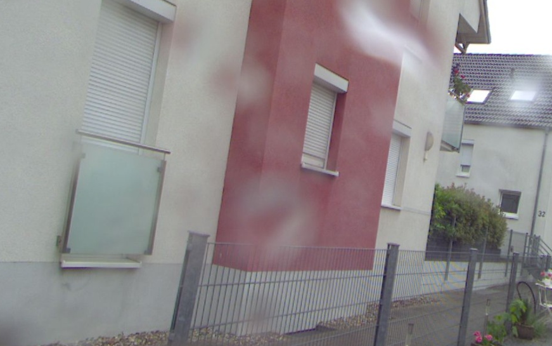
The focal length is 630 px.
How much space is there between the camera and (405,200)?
1192 centimetres

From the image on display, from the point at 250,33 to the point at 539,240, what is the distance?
19391 mm

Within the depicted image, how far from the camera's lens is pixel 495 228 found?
59.1 ft

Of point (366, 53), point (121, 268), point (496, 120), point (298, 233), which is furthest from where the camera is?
point (496, 120)

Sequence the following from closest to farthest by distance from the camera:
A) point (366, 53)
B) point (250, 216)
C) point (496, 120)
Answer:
1. point (250, 216)
2. point (366, 53)
3. point (496, 120)

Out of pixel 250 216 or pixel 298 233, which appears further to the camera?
pixel 298 233

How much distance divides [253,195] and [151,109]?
1.45m

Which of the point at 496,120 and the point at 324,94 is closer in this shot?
the point at 324,94

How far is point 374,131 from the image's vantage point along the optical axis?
9385 mm

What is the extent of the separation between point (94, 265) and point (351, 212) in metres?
4.09

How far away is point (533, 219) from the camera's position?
23750 millimetres

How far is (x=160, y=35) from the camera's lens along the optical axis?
6.72 meters

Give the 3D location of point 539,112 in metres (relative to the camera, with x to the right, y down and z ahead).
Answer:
(10.93, -2.46, 24.93)

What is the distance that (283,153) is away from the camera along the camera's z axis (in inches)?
296

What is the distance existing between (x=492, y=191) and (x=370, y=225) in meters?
16.9

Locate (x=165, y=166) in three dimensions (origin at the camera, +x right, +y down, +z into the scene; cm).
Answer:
(-110, -6, 659)

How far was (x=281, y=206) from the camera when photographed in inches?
300

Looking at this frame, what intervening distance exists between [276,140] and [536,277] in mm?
6299

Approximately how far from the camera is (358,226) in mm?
9294

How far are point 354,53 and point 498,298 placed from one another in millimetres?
3905

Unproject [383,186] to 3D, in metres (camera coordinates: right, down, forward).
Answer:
(1.72, 0.21, 9.86)

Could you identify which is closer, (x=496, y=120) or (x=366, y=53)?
(x=366, y=53)

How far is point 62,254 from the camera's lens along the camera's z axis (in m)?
5.71
